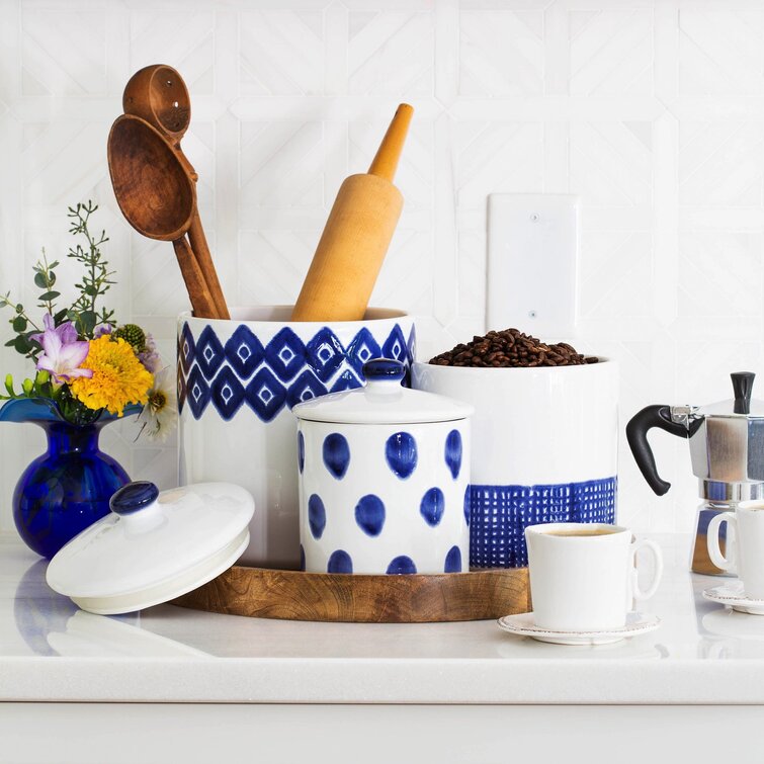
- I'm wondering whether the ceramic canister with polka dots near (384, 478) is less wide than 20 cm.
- yes
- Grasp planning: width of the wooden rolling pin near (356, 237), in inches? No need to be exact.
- about 2 in
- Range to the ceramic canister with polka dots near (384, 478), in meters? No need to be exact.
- about 1.05 m
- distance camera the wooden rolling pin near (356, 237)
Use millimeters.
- about 1182 mm
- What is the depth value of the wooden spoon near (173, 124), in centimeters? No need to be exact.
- about 119 cm
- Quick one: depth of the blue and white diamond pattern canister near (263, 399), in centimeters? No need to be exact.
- about 113 cm
